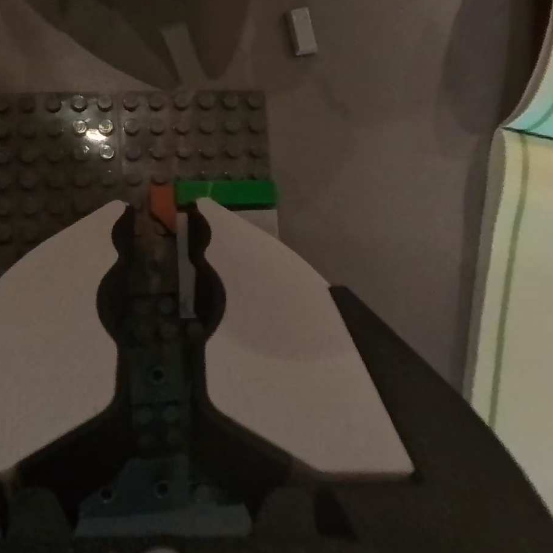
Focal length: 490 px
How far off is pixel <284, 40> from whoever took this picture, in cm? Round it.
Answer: 17
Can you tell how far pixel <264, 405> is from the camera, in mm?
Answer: 75
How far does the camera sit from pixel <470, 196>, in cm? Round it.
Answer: 19
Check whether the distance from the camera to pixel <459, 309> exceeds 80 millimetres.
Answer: yes
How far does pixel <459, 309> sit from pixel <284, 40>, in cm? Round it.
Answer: 11
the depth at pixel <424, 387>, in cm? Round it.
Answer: 8
